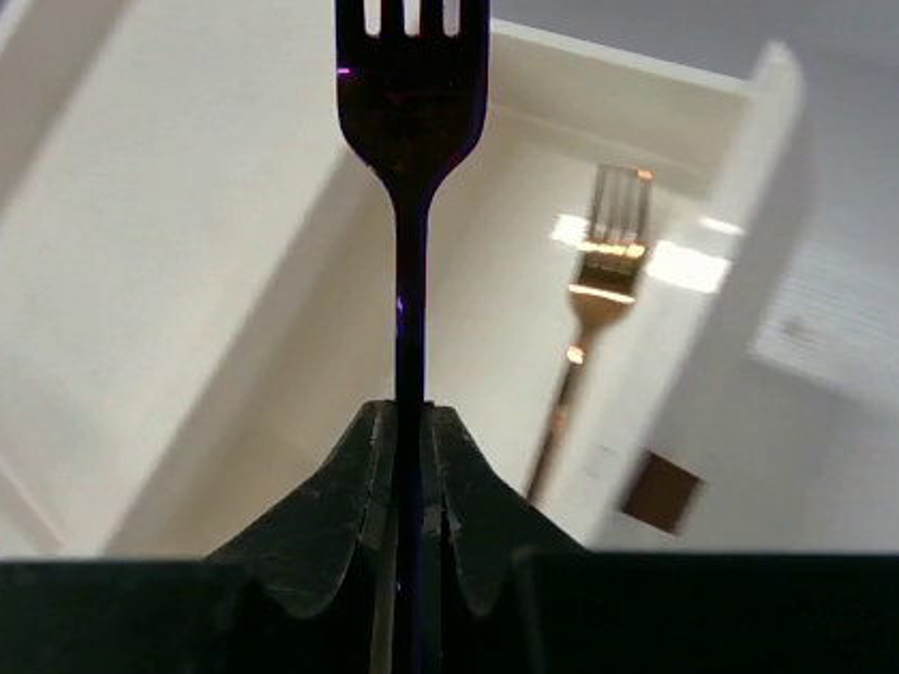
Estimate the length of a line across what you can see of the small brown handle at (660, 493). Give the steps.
Real span: about 2.0 cm
Edge pixels: (646, 522), (675, 465)
Span in the image = sqrt((675 - 646)^2 + (522 - 465)^2) = 64 px
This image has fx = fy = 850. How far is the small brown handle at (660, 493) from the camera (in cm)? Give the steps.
Distance from the camera = focal length * real span / span in the image = 850 * 2.0 / 64 = 26.6 cm
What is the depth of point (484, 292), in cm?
34.8
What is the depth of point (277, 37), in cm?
33.4
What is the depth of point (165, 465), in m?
0.291
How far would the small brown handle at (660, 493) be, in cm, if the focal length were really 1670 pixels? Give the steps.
Distance from the camera = focal length * real span / span in the image = 1670 * 2.0 / 64 = 52.2 cm
